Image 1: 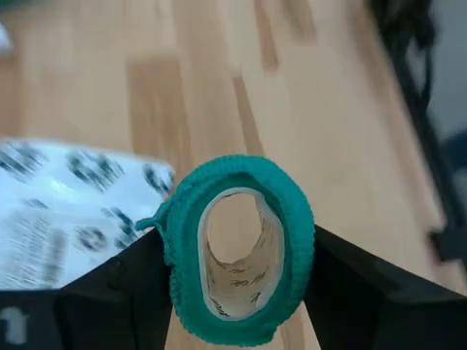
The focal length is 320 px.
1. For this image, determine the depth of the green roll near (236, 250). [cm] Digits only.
23.1
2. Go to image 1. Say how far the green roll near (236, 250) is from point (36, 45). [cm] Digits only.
24.7
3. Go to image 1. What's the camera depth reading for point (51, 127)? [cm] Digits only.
24.5
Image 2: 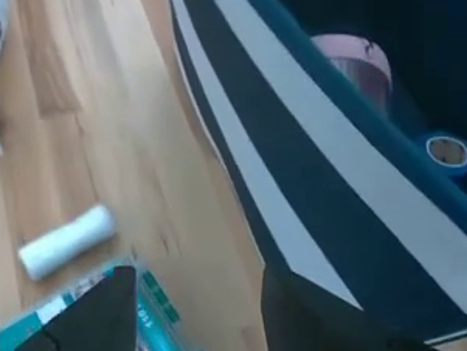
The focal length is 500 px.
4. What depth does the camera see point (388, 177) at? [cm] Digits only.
16.7
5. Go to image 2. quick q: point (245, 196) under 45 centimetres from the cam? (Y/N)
Y
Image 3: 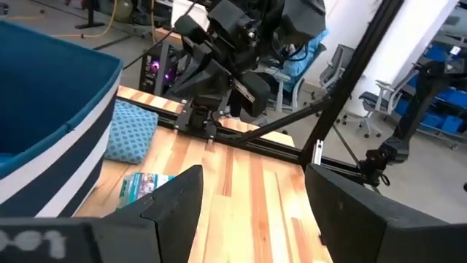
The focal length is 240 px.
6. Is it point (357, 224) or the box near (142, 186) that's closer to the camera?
point (357, 224)
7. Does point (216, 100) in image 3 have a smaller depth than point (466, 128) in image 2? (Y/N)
N
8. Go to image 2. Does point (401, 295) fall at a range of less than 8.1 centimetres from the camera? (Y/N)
N
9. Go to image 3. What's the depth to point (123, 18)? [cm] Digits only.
455.1
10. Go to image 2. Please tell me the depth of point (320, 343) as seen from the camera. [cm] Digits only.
7.9
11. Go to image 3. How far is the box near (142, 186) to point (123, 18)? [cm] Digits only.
513.4
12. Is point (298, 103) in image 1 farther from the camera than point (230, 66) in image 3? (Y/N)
N
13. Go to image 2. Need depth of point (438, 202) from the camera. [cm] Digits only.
15.2
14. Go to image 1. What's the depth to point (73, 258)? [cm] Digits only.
17.6
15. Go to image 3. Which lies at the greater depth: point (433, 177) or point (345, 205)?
point (433, 177)
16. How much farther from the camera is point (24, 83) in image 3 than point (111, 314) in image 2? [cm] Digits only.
30.2
